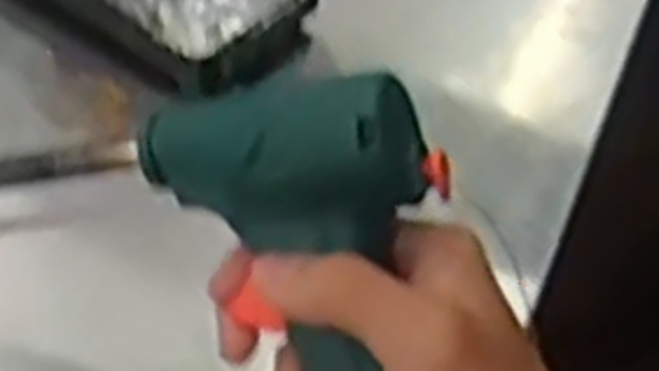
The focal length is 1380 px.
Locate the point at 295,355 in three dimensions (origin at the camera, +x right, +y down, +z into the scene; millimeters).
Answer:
(-11, 54, 437)

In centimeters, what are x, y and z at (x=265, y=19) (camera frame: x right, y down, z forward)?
(-2.8, -7.3, 61.2)

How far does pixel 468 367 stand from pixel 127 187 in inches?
5.30

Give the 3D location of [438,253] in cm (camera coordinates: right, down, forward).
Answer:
(3.4, 2.1, 43.7)

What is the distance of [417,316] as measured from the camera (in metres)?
0.414

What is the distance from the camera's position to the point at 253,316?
45.2 cm

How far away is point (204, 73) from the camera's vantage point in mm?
605

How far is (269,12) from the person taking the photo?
2.020 ft

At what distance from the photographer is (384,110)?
0.418 m

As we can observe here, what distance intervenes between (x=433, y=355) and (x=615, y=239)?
0.712 m

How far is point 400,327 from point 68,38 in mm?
300

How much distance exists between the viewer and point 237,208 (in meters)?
0.445

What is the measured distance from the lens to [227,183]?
44.2cm

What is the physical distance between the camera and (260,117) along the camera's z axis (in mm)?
425

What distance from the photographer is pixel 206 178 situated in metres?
0.446
